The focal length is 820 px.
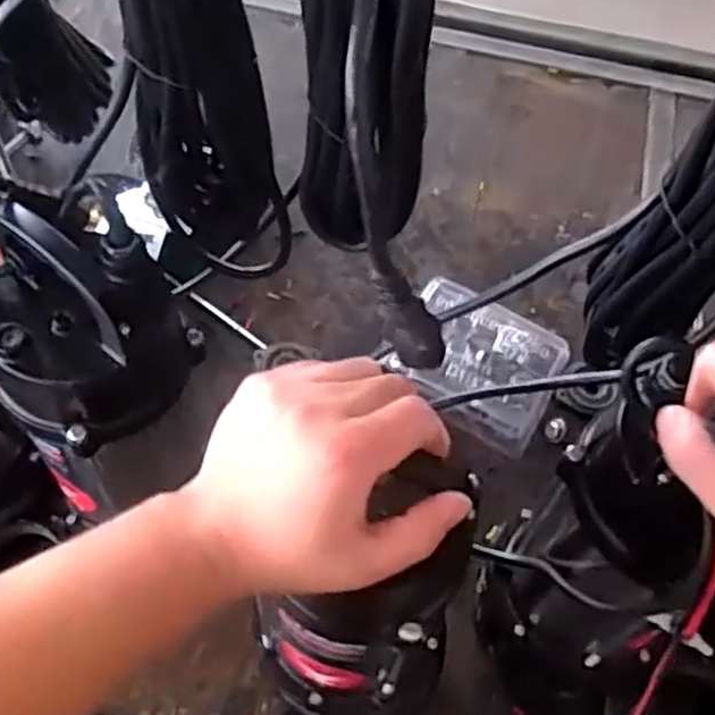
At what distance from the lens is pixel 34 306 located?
0.496 meters

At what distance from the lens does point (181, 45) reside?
0.414 m

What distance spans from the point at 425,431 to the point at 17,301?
0.901ft

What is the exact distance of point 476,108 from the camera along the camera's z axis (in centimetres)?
108.7

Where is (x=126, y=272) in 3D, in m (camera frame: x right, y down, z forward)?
(-0.137, -0.050, 0.488)

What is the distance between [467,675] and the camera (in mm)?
715

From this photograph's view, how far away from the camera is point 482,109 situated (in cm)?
108.7

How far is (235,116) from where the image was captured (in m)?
0.478

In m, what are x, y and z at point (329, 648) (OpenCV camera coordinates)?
(-0.017, 0.177, 0.499)

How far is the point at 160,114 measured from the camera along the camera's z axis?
464 mm

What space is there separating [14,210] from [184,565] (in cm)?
23.0

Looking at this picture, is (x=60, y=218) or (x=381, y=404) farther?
(x=60, y=218)

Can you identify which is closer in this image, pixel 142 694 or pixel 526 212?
pixel 142 694

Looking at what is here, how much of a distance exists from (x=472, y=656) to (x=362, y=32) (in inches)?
22.66

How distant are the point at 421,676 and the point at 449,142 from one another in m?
0.661

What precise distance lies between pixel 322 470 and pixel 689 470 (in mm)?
177

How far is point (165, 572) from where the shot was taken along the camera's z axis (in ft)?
1.187

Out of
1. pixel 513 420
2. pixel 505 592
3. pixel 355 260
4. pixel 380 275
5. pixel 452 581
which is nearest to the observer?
pixel 380 275

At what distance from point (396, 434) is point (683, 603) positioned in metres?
0.203

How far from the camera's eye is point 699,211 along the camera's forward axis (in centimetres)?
41.3

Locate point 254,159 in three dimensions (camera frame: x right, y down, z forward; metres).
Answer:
(-0.064, -0.123, 0.512)

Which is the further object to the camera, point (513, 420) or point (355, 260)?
point (355, 260)

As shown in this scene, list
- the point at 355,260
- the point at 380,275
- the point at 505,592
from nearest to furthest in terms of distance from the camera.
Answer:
the point at 380,275
the point at 505,592
the point at 355,260
